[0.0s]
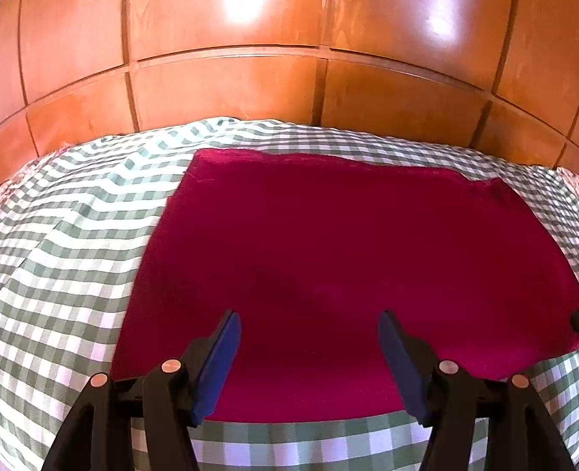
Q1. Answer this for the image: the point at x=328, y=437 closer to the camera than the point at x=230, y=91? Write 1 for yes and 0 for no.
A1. 1

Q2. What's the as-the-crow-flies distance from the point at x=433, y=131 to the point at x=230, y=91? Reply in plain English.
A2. It's about 442 millimetres.

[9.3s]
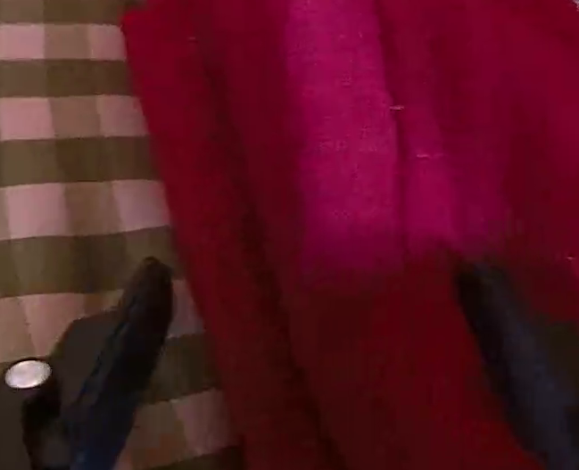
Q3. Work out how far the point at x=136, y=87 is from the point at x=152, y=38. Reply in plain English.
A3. Approximately 17 millimetres.

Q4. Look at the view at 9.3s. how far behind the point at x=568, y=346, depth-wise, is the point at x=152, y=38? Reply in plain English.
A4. My estimate is 75 millimetres.

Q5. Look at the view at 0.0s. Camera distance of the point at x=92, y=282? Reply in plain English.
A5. I'd estimate 197 millimetres.

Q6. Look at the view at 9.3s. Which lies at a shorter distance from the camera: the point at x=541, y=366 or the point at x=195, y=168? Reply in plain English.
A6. The point at x=541, y=366 is the nearer one.

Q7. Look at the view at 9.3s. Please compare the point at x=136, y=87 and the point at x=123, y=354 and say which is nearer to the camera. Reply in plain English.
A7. Pretty sure it's the point at x=123, y=354.

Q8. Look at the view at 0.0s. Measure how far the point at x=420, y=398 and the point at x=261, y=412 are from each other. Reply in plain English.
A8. Best guess: 104 millimetres.

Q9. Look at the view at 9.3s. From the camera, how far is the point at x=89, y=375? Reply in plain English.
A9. The depth is 75 millimetres.

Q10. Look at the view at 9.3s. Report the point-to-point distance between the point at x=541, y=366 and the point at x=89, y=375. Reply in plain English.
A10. 68 millimetres or so.

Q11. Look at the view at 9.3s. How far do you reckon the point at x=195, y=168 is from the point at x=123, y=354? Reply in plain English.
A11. 70 millimetres or so.

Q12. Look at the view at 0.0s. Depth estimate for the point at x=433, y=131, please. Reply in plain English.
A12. Roughly 495 millimetres from the viewpoint.

